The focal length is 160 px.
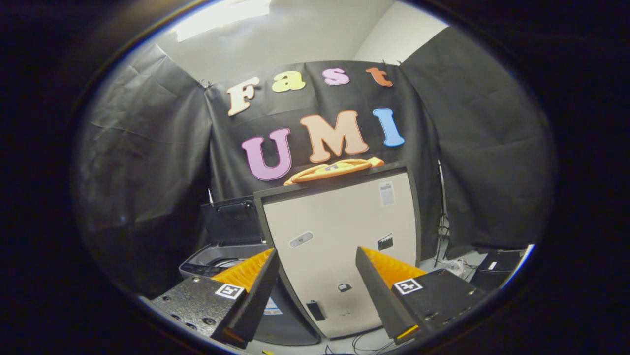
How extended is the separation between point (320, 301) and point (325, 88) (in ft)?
3.91

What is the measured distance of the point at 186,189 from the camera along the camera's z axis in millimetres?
566

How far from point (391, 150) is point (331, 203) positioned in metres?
0.71

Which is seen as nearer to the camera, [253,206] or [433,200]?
[253,206]

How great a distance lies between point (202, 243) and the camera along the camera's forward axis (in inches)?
23.77

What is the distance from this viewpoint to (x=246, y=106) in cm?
82.4

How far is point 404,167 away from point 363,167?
4.70 inches

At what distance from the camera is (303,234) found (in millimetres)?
334

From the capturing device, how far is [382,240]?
0.35 m

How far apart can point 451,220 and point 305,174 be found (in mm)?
1203

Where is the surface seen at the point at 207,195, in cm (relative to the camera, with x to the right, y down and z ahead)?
(-62.5, 7.4, 74.5)

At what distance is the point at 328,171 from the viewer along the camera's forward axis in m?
0.31

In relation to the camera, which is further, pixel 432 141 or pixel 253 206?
pixel 432 141

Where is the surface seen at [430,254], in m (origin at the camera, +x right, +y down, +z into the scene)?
(0.921, 0.671, 0.975)

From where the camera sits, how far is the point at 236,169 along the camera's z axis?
0.85m

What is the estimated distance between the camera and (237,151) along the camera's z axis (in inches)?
33.59

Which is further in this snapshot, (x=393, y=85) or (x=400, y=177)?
(x=393, y=85)

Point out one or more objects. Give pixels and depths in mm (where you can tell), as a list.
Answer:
- tall beige cabinet (339, 246): 342 mm
- washing machine lid (231, 222): 594 mm
- dark box (497, 268)
- orange garment (332, 169): 317 mm
